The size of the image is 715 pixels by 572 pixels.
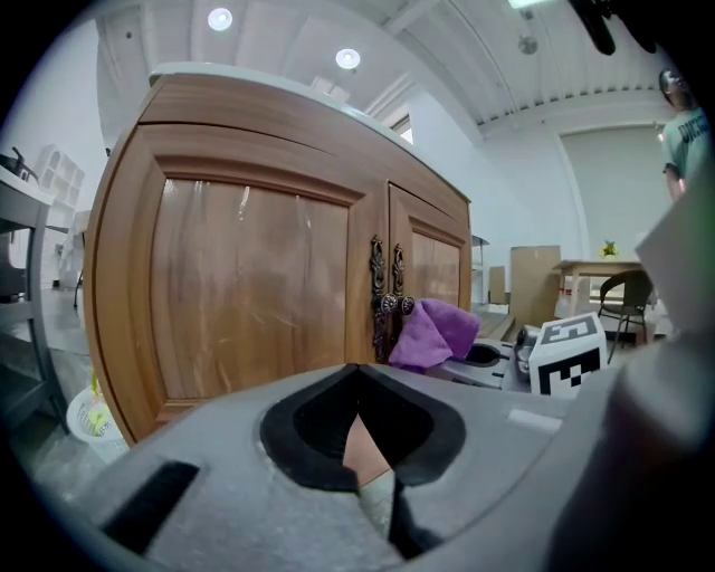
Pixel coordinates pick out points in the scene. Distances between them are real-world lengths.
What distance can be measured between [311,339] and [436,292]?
8.65 inches

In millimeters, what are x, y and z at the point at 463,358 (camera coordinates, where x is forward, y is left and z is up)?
(171, -124, -89)

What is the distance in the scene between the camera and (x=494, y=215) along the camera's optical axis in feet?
5.867

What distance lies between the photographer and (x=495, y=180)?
1.717m

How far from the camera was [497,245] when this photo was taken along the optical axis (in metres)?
1.776

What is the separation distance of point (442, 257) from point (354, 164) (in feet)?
0.709

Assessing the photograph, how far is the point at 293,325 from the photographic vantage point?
142 millimetres

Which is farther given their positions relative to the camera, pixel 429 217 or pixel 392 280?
pixel 429 217

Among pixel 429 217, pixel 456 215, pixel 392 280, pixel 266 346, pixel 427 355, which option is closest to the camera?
pixel 266 346

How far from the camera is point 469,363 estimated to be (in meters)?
0.153

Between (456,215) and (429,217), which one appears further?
(456,215)

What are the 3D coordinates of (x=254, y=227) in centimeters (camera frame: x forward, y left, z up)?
(12.2, 8.5, 4.5)

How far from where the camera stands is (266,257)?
12.8 centimetres

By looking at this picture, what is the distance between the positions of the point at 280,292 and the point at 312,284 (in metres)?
0.029

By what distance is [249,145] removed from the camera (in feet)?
0.344

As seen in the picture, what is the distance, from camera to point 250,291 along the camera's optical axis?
0.401 feet

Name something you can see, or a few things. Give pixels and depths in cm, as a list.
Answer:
- cloth [436, 334]: 17.5 cm
- handles [388, 303]: 16.9 cm

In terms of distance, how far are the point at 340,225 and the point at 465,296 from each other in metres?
0.324
